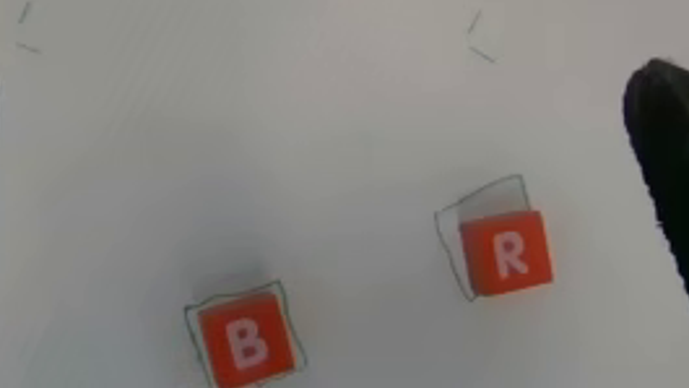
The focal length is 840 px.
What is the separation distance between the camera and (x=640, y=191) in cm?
38.4

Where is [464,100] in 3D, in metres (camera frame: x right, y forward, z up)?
(0.049, 0.359, 0.040)

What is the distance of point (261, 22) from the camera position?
332 millimetres

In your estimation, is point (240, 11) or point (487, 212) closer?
point (240, 11)

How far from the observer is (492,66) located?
362 mm

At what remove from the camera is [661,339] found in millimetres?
388

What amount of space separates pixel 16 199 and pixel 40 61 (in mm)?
53

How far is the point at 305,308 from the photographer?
34.0 cm

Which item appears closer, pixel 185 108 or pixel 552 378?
pixel 185 108

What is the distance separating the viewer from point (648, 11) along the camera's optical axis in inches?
15.12

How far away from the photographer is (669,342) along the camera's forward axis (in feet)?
1.275

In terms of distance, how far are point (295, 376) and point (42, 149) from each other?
132 millimetres

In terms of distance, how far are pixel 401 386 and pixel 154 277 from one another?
11.0 centimetres

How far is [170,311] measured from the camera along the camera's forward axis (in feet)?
1.061

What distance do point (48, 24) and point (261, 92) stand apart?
87 millimetres

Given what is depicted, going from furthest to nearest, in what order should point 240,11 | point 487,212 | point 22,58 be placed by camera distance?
point 487,212 → point 240,11 → point 22,58

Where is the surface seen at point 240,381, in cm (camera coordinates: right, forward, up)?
(-4.0, 31.8, -6.9)

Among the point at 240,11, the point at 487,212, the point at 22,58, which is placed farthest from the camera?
the point at 487,212

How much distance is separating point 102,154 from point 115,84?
0.028m

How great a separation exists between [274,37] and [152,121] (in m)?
0.060

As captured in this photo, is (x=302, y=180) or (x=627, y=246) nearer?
(x=302, y=180)

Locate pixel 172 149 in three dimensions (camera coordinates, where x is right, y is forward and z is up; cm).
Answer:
(-6.7, 32.3, 1.7)

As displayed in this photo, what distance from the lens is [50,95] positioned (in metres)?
0.308
